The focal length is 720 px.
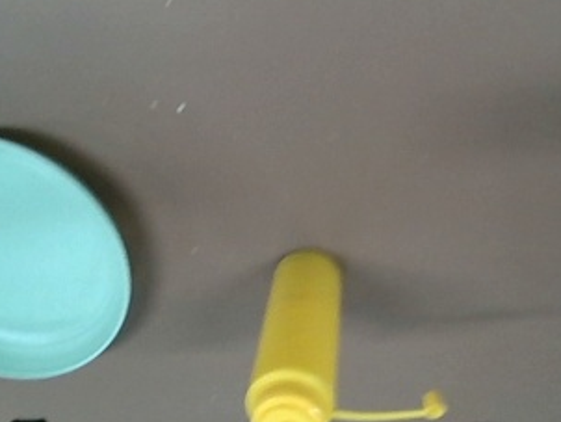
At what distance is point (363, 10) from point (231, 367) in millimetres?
293

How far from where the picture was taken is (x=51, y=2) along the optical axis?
0.45 m

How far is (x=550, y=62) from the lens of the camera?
0.42 m

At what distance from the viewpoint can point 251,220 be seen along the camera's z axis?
504mm

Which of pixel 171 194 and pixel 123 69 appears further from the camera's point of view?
pixel 171 194

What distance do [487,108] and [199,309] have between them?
0.841 feet

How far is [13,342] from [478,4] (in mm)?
425

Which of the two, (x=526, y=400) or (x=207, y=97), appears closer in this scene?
(x=207, y=97)

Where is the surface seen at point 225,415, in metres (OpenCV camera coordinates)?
(-0.044, 0.165, 0.591)

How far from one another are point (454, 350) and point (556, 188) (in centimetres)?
14.6

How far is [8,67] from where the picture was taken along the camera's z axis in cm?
47.8

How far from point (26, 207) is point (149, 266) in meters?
0.10

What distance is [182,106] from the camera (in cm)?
47.2

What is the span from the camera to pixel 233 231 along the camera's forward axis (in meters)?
0.51

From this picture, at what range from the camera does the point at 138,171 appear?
50.0cm

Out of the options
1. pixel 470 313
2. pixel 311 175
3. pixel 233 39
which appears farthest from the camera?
pixel 470 313

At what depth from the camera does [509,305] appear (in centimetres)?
50.5

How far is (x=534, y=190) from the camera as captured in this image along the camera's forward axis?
461 millimetres

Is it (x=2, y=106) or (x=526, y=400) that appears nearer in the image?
(x=2, y=106)

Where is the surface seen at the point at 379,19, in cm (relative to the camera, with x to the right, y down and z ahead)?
(6.0, -11.6, 42.7)

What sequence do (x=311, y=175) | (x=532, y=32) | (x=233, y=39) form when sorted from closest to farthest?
(x=532, y=32) < (x=233, y=39) < (x=311, y=175)

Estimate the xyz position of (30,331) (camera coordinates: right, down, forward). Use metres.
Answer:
(-0.193, 0.093, 0.570)

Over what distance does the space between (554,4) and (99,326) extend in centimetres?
38.5
